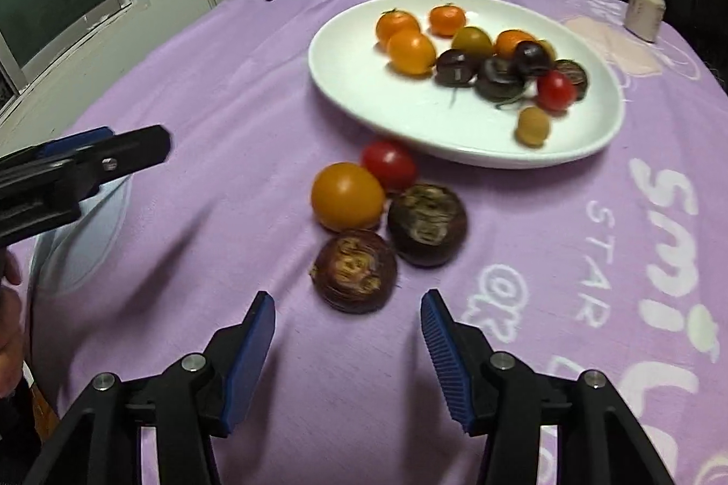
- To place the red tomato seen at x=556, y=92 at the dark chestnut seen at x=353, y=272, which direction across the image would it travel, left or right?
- left
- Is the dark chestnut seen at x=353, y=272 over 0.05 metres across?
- no
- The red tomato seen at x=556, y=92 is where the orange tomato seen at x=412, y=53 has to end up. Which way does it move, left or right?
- right
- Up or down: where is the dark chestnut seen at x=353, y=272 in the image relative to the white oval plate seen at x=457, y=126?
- down
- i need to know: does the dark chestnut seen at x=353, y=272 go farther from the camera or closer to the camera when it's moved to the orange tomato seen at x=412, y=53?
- farther
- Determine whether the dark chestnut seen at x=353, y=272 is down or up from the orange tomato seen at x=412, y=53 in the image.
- down
